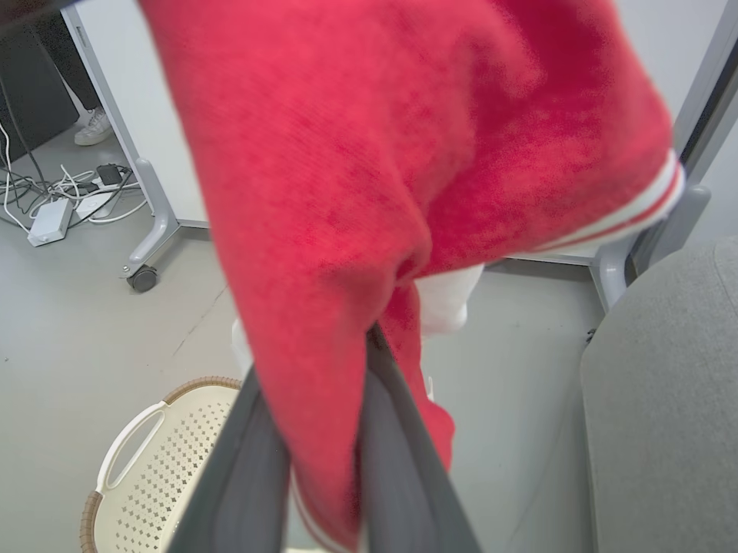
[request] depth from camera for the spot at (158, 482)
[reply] The camera is 45.5 cm from the spot at (158, 482).
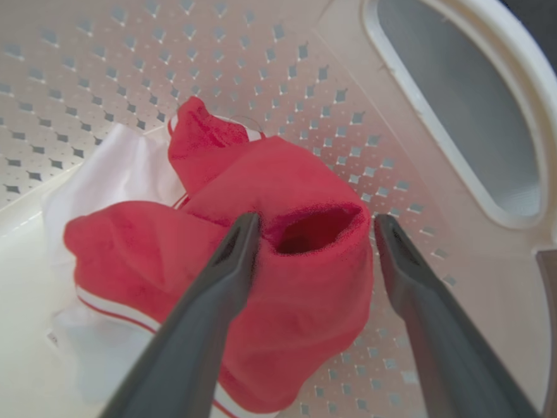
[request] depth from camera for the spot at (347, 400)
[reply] The camera is 14.6 cm from the spot at (347, 400).
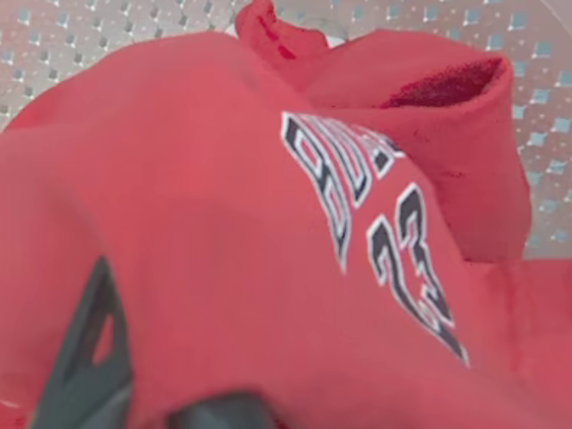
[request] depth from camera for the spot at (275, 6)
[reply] The camera is 31.5 cm from the spot at (275, 6).
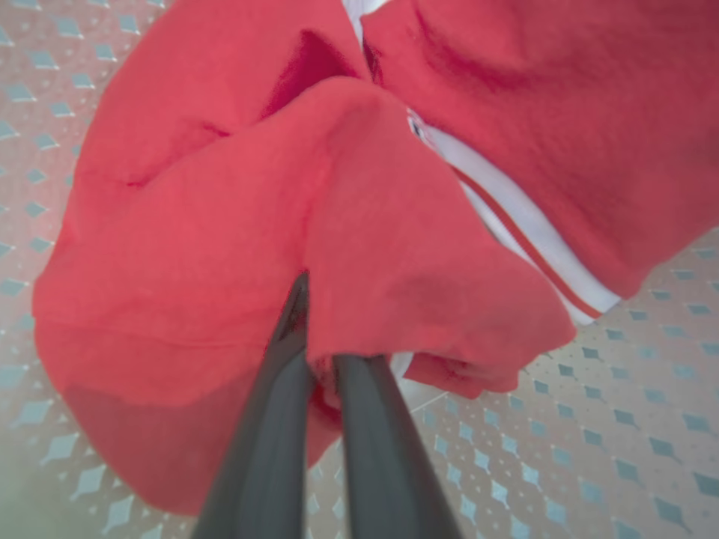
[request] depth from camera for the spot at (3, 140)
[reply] The camera is 10.6 cm from the spot at (3, 140).
